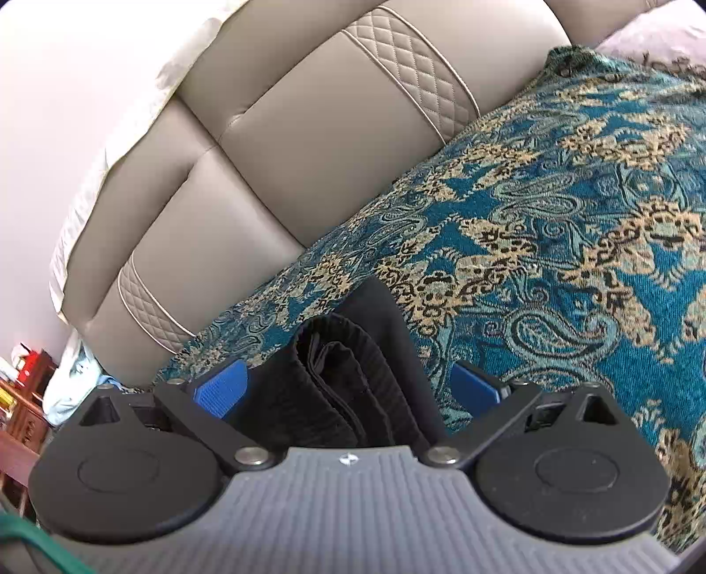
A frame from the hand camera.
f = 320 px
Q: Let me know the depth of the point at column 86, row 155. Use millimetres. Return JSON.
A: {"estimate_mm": 573}
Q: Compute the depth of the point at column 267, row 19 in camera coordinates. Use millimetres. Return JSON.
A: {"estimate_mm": 405}
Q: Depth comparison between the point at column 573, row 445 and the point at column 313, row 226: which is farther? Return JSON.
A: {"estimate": "point at column 313, row 226"}
